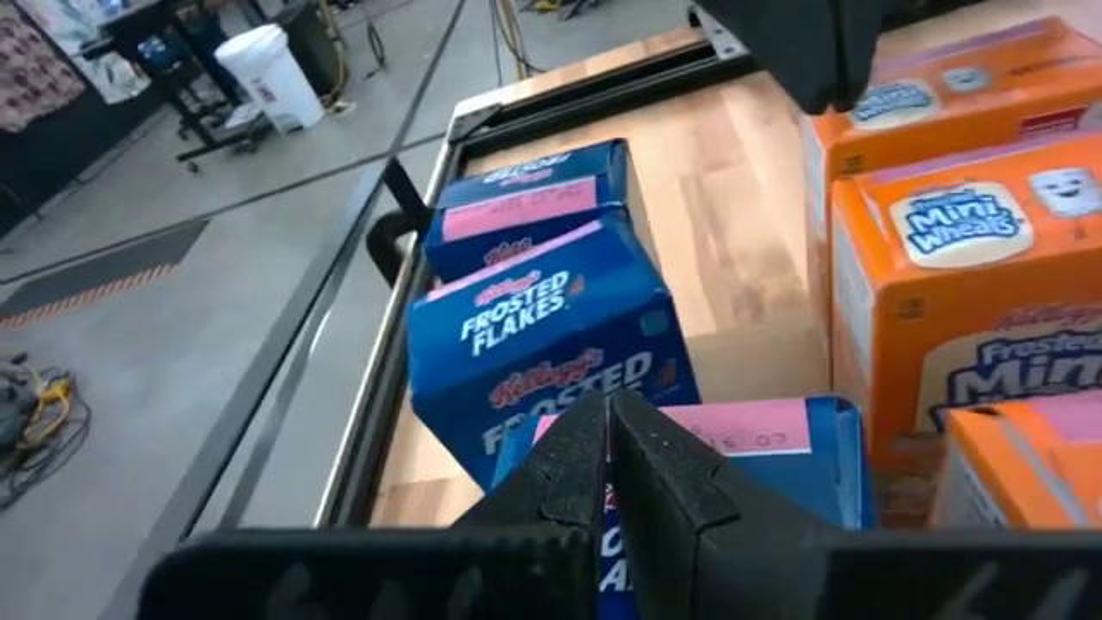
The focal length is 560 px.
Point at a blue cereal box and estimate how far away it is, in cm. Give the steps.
Location: (553, 326)
Edges: (414, 404), (673, 300)
Apparent span = sqrt((673 - 414)**2 + (404 - 300)**2) = 279 px
True span ~ 7.1 cm
Distance from the camera = focal length * true span / apparent span = 560 * 7.1 / 279 = 14.3 cm
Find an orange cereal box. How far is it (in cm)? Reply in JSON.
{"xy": [1001, 86], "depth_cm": 14.6}
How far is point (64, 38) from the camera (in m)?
4.492
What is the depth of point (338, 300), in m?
2.174
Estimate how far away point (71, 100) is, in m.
4.519
